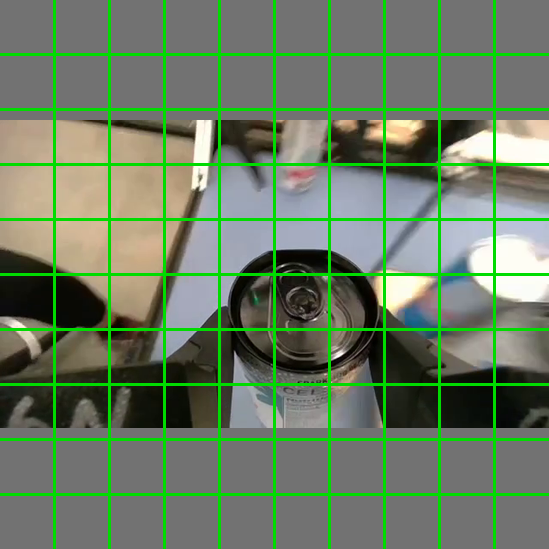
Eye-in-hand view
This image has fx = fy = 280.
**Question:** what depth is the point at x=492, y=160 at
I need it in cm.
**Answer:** roughly 53.0 cm

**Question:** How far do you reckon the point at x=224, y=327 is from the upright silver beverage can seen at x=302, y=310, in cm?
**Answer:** roughly 2.8 cm

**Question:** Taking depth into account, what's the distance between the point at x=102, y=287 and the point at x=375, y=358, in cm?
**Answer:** roughly 124.9 cm

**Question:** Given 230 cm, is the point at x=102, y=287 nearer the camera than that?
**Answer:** yes

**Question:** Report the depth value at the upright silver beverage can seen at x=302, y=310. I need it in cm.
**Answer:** roughly 9.8 cm

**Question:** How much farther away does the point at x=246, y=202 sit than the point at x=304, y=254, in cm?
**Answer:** roughly 32.0 cm

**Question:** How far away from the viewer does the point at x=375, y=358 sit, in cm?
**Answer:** roughly 9.2 cm

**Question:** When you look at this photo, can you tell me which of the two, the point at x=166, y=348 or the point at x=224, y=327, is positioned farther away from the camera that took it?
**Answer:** the point at x=166, y=348

